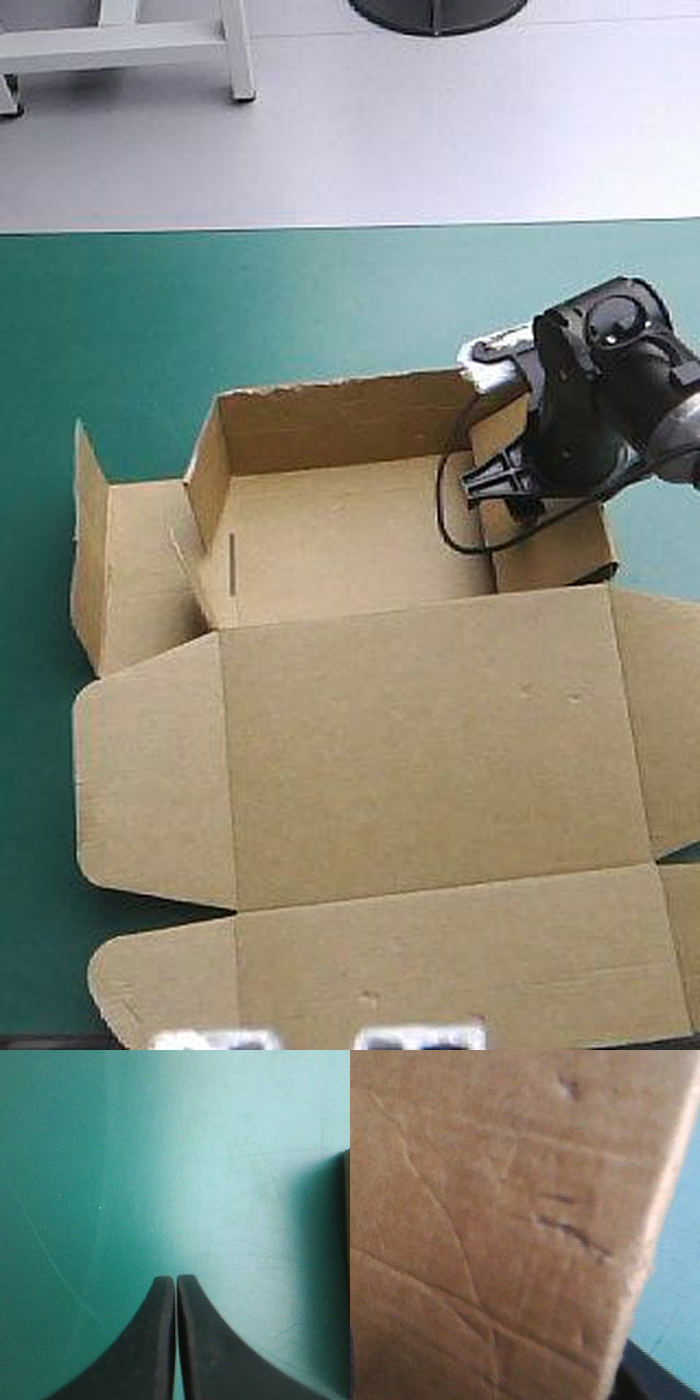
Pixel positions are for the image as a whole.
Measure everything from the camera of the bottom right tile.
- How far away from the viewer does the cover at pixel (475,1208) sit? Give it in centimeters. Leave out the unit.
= 10.3
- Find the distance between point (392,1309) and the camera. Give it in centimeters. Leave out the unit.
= 11.6
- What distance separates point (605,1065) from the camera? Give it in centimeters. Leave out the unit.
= 8.9
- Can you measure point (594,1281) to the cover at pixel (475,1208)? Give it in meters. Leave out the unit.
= 0.029
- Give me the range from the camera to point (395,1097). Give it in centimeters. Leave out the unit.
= 11.4
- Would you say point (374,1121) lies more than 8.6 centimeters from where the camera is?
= yes
